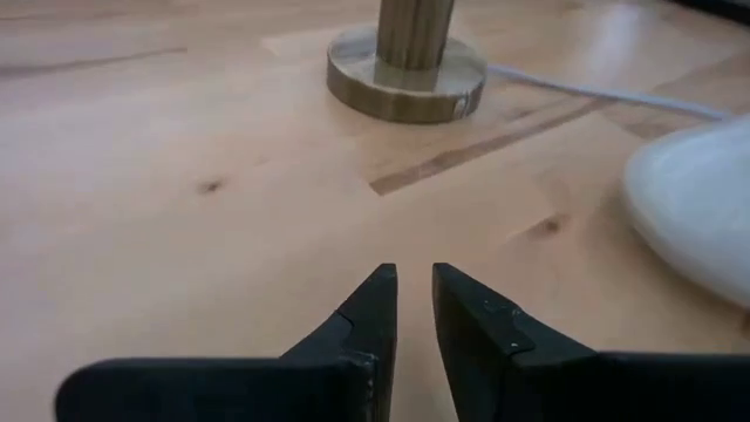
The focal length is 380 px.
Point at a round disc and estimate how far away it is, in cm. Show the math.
Position in the image: (434, 95)
Edges: (328, 67), (482, 87)
Size in the image = √((482 − 328)² + (87 − 67)²) = 155 px
Real size ≈ 8.8 cm
Distance = focal length × real size / size in the image = 380 × 8.8 / 155 = 21.6 cm
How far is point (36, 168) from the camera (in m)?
0.15
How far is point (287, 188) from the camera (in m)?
0.16
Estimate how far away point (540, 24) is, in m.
0.34
